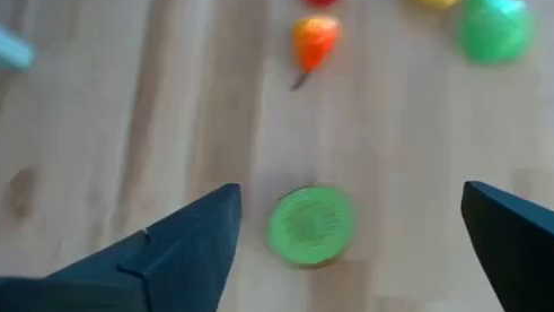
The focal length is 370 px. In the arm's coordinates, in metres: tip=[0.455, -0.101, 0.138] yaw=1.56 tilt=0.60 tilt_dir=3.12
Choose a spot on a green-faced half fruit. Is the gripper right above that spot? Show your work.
Green-faced half fruit: at (311, 225)
Where the gripper would land: (341, 207)
Gap right in the picture ≈ -0.017 m
Gap up in the picture ≈ -0.010 m
Picture right, in the arm's axes = (cos(yaw), sin(yaw)) = (cos(1.56), sin(1.56)) = (0.011, 1.000)
Picture up, in the arm's axes = (-sin(yaw), cos(yaw)) = (-1.000, 0.011)
Move = gap right × picture right + gap up × picture up = -0.017 × (0.011, 1.000) + (-0.010) × (-1.000, 0.011) = (0.010, -0.017) m
Target = tip + move = (0.455, -0.101) + (0.010, -0.017) = (0.465, -0.118) m
Length of the move = √(0.010² + (-0.017)²) = 0.01972 m
Lined up (within 0.02 m)? 0.01972 < 0.02, so yes
